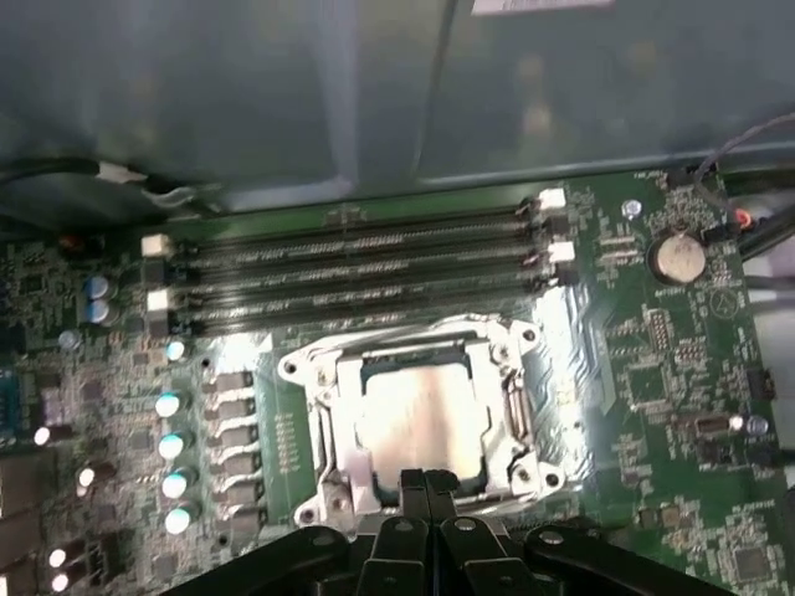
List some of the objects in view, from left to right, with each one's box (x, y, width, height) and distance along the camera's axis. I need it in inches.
green motherboard: [0, 171, 795, 425]; 7.3 in
cylindrical capacitor: [34, 425, 41, 21]; 6.7 in
cylindrical capacitor: [47, 539, 39, 30]; 6.8 in
cylindrical capacitor: [51, 560, 37, 32]; 6.6 in
cylindrical capacitor: [57, 329, 25, 22]; 7.3 in
cylindrical capacitor: [77, 461, 39, 27]; 6.7 in
cylindrical capacitor: [86, 274, 30, 26]; 7.2 in
cylindrical capacitor: [87, 299, 32, 28]; 7.1 in
cylindrical capacitor: [154, 391, 32, 27]; 7.0 in
cylindrical capacitor: [158, 431, 35, 30]; 7.0 in
cylindrical capacitor: [161, 467, 37, 32]; 6.9 in
cylindrical capacitor: [164, 502, 36, 33]; 6.9 in
cylindrical capacitor: [165, 339, 23, 24]; 7.1 in
black RAM slot: [191, 279, 344, 57]; 7.7 in
black cable: [693, 112, 102, 112]; 8.1 in
black cable: [745, 276, 50, 15]; 8.6 in

